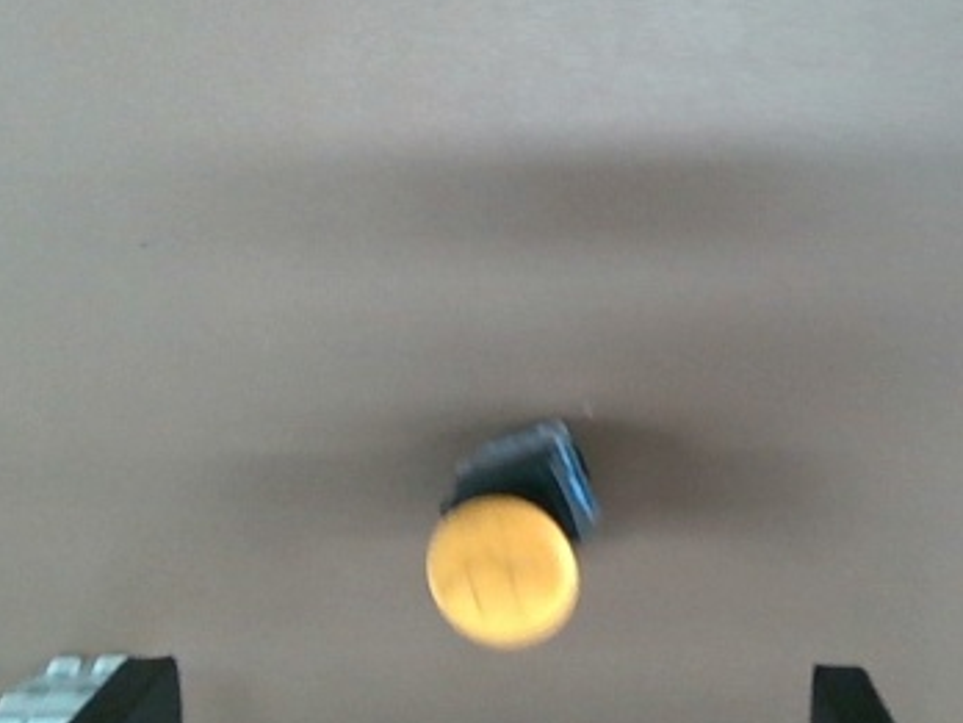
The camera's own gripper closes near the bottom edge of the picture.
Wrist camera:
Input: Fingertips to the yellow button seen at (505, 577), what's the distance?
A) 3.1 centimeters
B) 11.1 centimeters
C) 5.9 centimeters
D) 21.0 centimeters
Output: B
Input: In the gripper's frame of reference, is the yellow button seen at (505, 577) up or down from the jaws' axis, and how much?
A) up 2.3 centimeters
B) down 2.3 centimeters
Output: B
